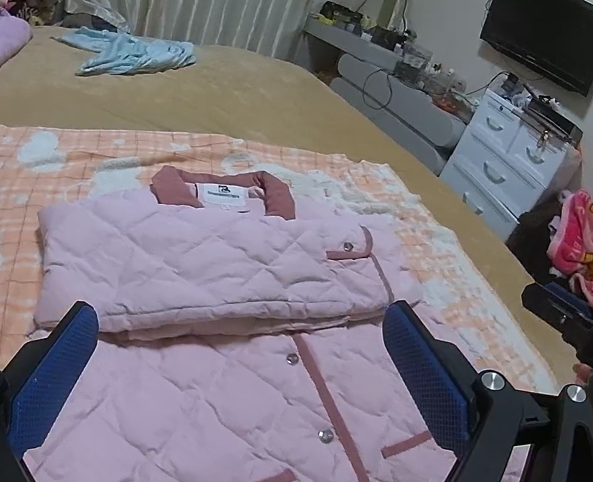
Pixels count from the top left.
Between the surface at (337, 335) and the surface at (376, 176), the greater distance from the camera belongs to the surface at (376, 176).
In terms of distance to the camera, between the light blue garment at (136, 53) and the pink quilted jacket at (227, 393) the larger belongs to the light blue garment.
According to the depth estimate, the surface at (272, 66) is 151.0 centimeters from the camera.
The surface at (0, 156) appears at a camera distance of 44.1 centimeters.
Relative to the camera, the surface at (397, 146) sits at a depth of 119.2 centimeters.
